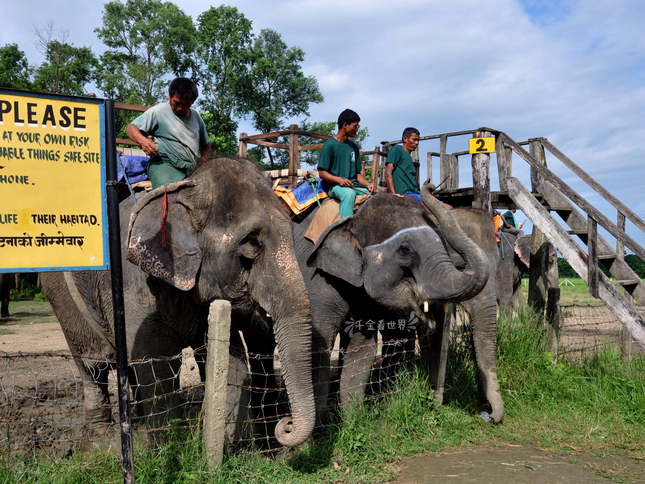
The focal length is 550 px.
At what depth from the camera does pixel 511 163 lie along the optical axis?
387 inches

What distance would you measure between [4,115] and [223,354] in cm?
200

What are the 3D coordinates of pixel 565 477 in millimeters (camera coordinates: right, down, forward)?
(2050, 1990, 4746)

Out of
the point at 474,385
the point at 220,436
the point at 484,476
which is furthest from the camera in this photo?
the point at 474,385

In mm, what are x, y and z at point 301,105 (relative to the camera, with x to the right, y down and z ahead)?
(-1443, -9449, 38474)

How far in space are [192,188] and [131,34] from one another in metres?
37.0

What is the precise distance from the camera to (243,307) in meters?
4.15

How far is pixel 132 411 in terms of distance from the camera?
220 inches

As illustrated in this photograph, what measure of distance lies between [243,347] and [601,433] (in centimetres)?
379

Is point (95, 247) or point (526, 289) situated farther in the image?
point (526, 289)

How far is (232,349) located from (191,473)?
1064 mm

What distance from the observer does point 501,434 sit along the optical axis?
18.8 feet

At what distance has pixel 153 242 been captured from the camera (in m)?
3.94

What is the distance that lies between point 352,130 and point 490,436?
369 centimetres

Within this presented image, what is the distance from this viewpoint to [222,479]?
389 centimetres

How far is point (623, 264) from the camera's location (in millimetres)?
7635

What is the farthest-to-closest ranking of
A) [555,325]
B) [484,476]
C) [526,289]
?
[526,289] → [555,325] → [484,476]

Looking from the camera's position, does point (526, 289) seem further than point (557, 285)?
Yes

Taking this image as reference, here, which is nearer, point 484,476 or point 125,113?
point 484,476

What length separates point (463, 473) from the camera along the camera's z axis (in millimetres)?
4772

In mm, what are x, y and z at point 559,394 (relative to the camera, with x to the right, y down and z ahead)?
(2837, 1823, 6735)

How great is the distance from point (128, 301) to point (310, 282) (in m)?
2.00

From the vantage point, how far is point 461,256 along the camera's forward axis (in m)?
5.21
